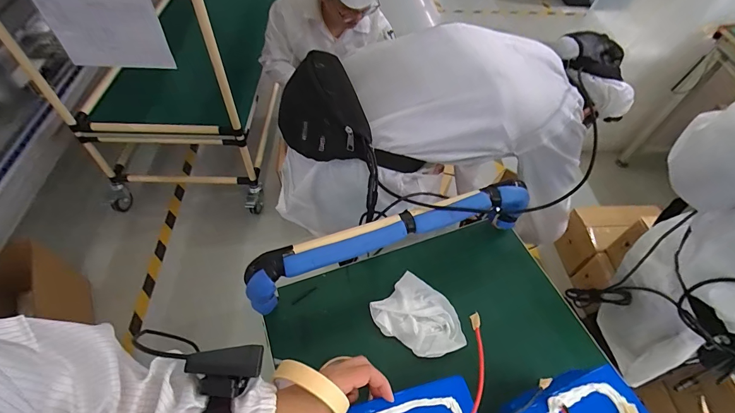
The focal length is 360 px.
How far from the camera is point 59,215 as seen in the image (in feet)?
4.448

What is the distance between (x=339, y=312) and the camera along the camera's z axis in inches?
24.09

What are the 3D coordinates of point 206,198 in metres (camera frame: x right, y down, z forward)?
(-0.688, -0.034, 1.543)

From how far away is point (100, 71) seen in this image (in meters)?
1.034

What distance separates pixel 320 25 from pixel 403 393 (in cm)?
120.5

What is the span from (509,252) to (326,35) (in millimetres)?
1050

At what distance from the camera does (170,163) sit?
1.640 m

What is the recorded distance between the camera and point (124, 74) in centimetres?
104.2

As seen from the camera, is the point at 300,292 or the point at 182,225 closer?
the point at 300,292

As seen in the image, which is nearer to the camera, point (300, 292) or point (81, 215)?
point (300, 292)

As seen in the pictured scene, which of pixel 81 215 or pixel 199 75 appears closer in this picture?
pixel 199 75

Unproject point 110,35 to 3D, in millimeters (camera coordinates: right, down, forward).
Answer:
(-666, -442, 937)

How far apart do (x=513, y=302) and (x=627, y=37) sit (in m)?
1.398

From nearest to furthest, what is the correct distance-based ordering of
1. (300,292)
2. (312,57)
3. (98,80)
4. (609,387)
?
1. (609,387)
2. (300,292)
3. (312,57)
4. (98,80)

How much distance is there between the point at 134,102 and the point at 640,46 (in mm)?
1861

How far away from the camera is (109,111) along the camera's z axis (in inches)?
45.29

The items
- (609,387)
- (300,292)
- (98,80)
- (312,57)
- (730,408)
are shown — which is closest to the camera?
(609,387)

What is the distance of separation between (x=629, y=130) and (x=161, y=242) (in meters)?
2.144

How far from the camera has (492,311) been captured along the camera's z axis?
2.142ft

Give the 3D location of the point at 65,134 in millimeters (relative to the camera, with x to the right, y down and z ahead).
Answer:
(-1022, -245, 1227)

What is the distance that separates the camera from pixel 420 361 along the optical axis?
1.843ft

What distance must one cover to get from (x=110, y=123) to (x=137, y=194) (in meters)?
0.383

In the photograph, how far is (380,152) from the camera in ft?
2.014
